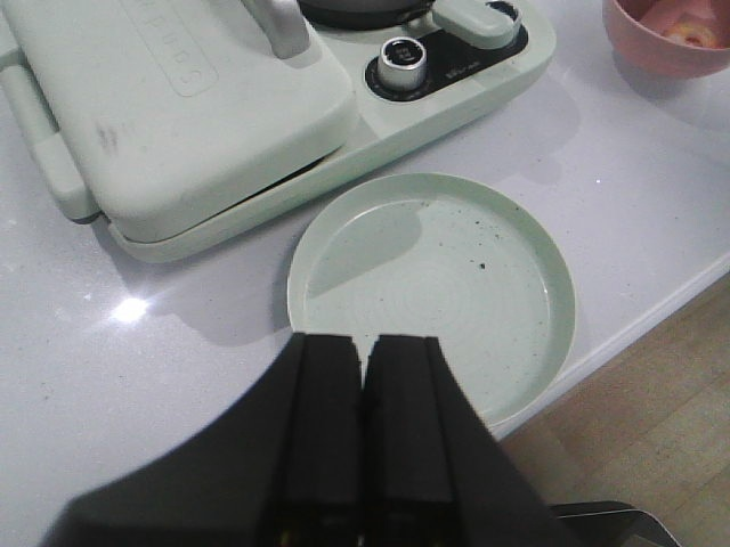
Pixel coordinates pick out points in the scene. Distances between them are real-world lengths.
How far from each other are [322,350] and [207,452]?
1.44 inches

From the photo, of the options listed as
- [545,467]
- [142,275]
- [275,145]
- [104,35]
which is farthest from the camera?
[545,467]

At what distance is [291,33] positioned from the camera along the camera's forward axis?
327 mm

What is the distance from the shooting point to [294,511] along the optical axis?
0.071m

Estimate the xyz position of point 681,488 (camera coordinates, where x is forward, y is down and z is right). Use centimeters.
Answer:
(101.8, 43.4, 57.0)

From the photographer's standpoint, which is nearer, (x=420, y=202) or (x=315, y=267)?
(x=315, y=267)

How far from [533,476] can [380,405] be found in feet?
3.506

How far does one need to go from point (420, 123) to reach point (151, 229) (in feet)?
0.607

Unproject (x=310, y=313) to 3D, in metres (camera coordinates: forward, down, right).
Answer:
(0.364, 0.043, -0.036)

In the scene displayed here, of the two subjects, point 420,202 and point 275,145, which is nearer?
point 275,145

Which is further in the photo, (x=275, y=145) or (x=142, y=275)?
(x=142, y=275)

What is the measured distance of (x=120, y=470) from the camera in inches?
12.65

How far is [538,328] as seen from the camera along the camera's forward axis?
0.363 metres

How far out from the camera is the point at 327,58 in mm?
339

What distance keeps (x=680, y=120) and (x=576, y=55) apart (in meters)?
0.104

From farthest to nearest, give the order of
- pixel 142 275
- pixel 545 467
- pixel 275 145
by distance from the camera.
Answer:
pixel 545 467, pixel 142 275, pixel 275 145

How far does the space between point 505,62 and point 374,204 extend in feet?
0.458

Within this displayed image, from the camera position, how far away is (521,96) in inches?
18.59

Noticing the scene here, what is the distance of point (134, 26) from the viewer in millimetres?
353

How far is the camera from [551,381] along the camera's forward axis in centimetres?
33.0

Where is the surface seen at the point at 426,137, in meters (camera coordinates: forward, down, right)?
(0.401, -0.079, 0.043)

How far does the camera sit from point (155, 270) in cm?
38.4

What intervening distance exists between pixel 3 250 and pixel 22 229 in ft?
0.061
